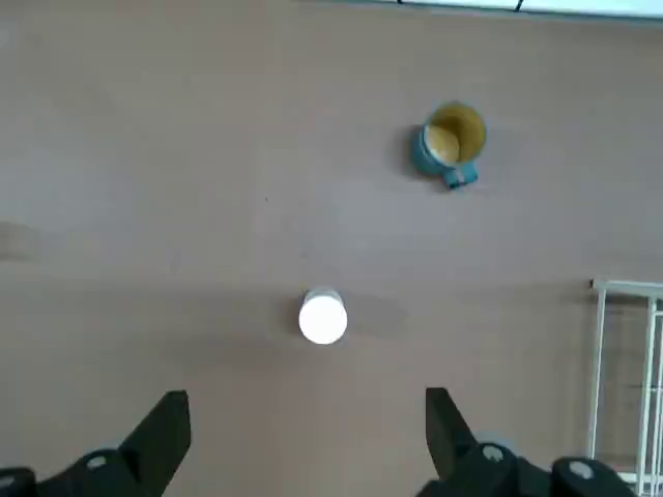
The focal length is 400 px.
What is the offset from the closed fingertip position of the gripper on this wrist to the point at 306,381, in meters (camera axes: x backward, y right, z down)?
(-0.438, -0.031, 0.140)

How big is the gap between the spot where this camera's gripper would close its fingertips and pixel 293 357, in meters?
0.453

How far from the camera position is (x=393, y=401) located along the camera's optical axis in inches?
23.44

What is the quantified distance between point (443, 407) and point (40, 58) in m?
0.727

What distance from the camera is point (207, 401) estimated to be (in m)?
0.592

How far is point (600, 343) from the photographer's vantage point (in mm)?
595

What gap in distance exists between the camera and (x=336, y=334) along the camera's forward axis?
19.13 inches

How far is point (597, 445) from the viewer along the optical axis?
1.967 feet

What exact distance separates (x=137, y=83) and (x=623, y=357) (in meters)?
0.831

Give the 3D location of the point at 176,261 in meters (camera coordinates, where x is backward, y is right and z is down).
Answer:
(-0.589, -0.230, 0.016)

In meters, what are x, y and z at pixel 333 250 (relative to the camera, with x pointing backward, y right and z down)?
(-0.592, 0.000, 0.000)

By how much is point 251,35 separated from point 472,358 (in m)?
0.581

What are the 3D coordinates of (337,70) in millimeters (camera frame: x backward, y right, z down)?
(-590, 6, -265)

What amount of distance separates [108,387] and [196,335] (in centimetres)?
15.2

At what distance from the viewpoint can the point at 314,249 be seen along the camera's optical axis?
592 mm

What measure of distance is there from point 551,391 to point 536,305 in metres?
0.132

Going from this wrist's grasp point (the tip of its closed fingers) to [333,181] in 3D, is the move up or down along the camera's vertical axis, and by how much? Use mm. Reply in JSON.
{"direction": "up", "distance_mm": 156}

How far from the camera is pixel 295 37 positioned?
58.8cm

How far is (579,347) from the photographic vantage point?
0.598m

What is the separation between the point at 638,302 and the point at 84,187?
33.15 inches

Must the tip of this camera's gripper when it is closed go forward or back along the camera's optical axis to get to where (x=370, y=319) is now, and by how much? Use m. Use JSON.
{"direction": "forward", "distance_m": 0.439}

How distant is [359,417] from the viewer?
595mm
